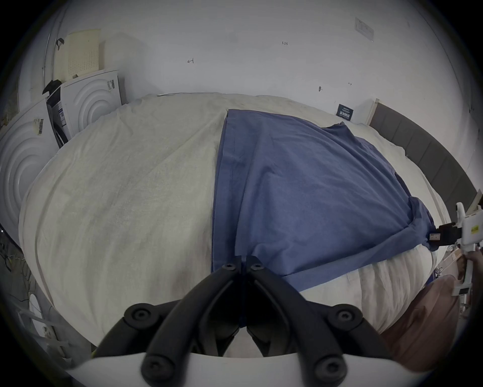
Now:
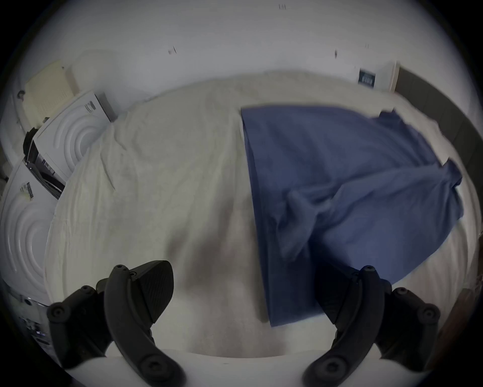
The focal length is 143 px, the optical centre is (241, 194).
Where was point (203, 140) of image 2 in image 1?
[202, 117]
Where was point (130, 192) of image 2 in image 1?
[151, 130]
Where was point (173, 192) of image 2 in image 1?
[181, 130]
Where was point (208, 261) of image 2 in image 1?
[193, 147]
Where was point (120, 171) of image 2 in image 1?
[142, 124]
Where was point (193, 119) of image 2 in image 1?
[197, 109]
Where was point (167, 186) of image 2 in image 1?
[178, 128]
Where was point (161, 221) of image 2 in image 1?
[172, 137]
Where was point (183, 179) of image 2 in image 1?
[188, 127]
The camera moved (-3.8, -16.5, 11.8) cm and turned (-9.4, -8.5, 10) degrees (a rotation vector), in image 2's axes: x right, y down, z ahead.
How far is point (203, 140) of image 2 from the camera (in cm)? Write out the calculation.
Match in image 1: (202, 117)
Lens distortion: too large to triangulate
Estimated depth ≈ 21.1 cm
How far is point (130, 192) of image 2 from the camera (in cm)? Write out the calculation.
Match in image 1: (151, 130)
Lens distortion: too large to triangulate
Estimated depth ≈ 17.6 cm
